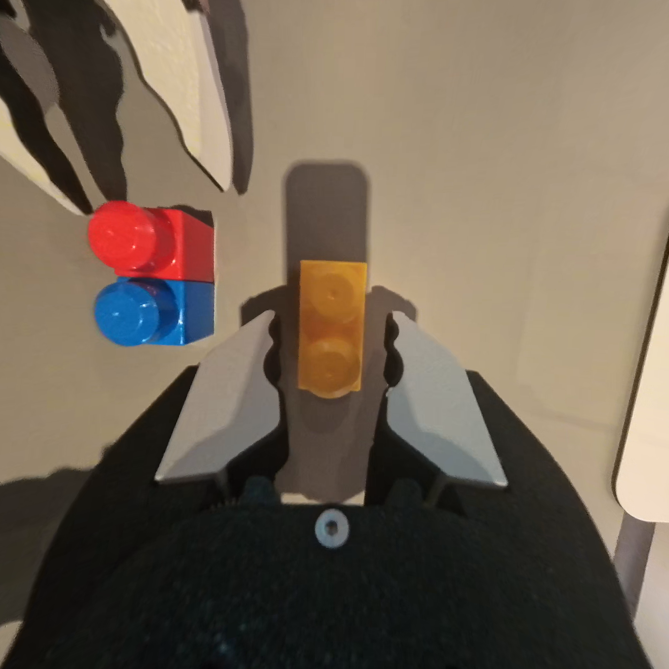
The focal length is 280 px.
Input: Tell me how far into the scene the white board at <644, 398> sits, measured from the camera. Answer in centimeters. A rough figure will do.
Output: approx. 18 cm
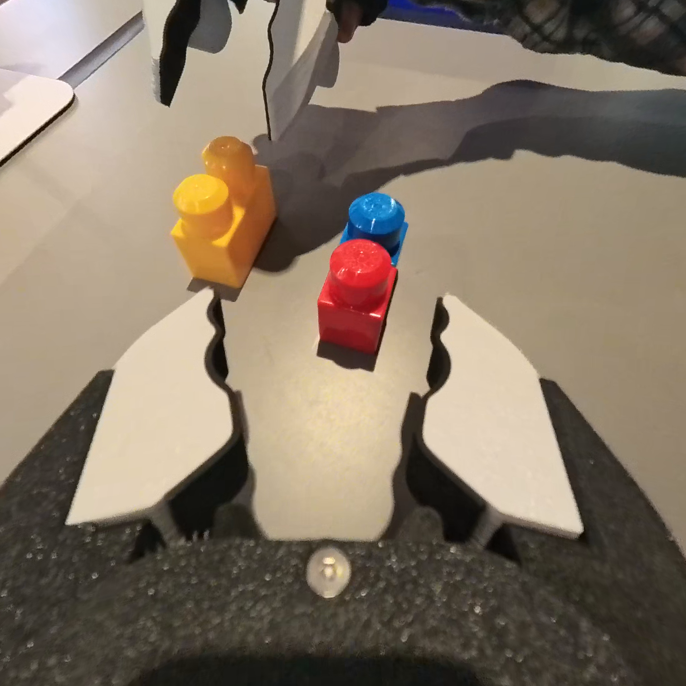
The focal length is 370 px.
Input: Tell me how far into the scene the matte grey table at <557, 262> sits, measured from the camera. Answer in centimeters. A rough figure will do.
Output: approx. 23 cm
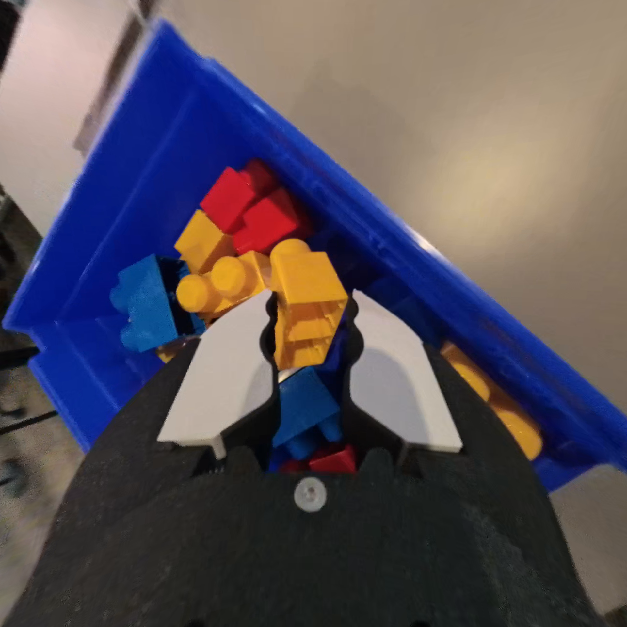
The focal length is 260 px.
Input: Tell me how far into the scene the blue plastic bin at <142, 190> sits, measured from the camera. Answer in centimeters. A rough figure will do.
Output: approx. 17 cm
